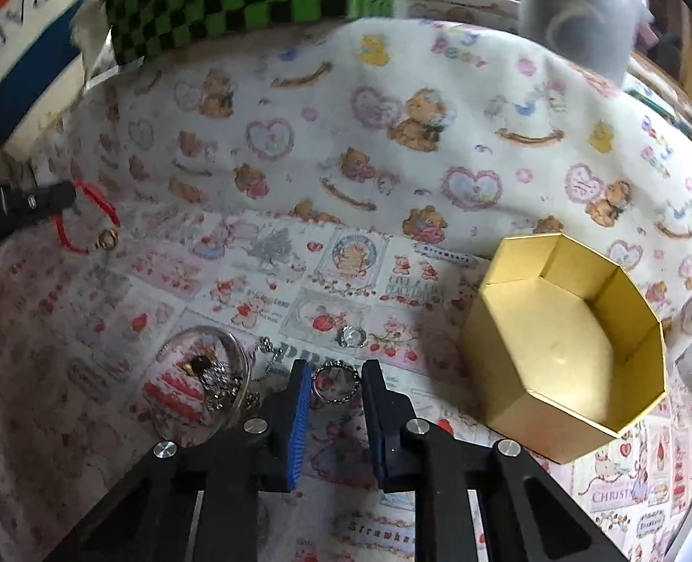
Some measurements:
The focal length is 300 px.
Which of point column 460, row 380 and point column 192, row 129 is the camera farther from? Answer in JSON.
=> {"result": "point column 192, row 129"}
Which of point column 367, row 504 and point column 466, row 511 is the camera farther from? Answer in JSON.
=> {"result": "point column 367, row 504"}
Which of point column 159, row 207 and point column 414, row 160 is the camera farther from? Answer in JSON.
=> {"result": "point column 159, row 207"}
